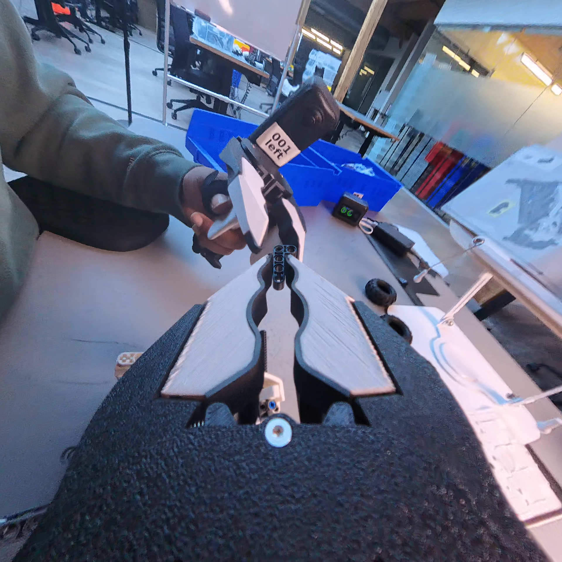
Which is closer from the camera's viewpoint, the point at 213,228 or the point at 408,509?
the point at 408,509

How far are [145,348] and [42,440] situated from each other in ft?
0.28

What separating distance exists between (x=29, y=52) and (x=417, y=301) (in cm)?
64.3

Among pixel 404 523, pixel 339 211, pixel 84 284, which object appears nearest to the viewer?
pixel 404 523

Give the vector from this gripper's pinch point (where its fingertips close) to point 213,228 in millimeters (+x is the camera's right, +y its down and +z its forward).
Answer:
(-56, -29, 44)

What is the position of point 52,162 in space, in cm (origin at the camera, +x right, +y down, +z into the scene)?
(-27.0, -14.0, 27.9)

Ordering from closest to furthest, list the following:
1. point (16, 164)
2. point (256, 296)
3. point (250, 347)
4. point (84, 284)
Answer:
point (250, 347)
point (256, 296)
point (84, 284)
point (16, 164)

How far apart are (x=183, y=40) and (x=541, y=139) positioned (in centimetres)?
434.5

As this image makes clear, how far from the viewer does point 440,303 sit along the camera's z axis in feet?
1.67

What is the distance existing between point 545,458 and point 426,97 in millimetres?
6221

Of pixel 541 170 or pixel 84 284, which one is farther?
pixel 541 170

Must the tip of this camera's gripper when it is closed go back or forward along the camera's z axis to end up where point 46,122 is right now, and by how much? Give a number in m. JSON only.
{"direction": "forward", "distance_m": 0.111}

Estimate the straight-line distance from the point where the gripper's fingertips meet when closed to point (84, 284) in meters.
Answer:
0.23

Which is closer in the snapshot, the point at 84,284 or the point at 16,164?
the point at 84,284

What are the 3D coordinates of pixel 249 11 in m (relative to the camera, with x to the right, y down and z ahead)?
(-0.237, -2.015, 1.761)

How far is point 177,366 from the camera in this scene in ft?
0.23

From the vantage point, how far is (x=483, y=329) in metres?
0.49

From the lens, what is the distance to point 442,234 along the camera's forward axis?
11.429 ft

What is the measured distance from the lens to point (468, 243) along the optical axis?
1.079 ft

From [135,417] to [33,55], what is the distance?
391 millimetres

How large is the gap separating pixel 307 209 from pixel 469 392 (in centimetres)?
47.5

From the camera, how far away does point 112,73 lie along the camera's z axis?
302.2 centimetres

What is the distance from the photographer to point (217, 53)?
211.7cm

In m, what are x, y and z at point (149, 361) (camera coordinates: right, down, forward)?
(-0.040, 0.024, 0.072)

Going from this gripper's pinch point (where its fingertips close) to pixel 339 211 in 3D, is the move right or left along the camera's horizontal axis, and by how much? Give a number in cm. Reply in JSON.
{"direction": "right", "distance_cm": 15.1}

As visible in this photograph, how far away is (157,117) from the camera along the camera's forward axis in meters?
2.58

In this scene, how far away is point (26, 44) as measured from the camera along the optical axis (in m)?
0.23
